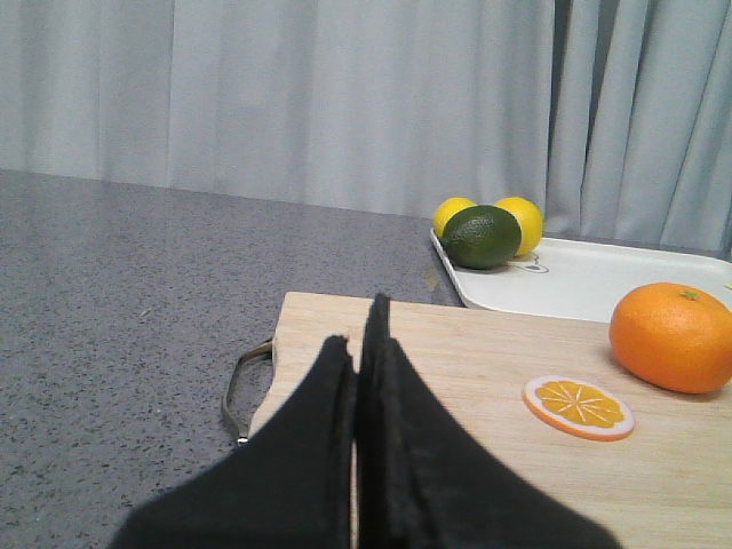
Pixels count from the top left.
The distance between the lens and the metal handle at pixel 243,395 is 30.8 cm.
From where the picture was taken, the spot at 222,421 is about 28.3 cm away.
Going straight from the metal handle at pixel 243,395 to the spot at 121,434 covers 6.4 cm.
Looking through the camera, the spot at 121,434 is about 26.5 cm away.
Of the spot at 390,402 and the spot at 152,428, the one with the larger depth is the spot at 152,428.
